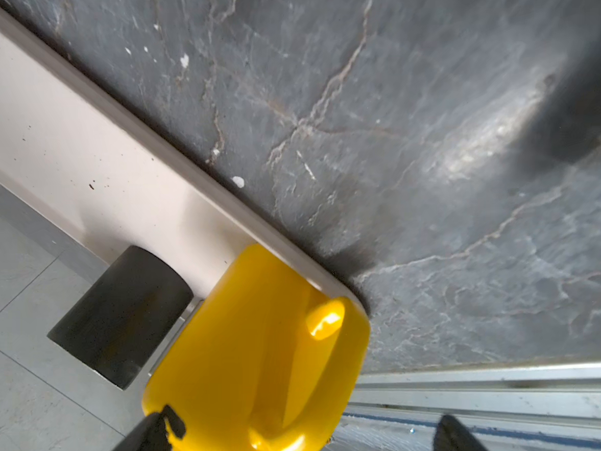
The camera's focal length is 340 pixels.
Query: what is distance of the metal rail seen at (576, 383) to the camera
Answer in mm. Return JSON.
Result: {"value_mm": 148}
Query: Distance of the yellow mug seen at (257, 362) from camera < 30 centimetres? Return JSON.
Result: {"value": true}
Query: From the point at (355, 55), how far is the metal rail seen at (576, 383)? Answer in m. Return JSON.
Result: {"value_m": 0.16}
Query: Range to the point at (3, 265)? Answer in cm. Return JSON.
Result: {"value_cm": 71}
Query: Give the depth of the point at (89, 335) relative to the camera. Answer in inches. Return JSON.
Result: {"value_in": 11}
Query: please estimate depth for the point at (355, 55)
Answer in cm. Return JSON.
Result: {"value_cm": 10}
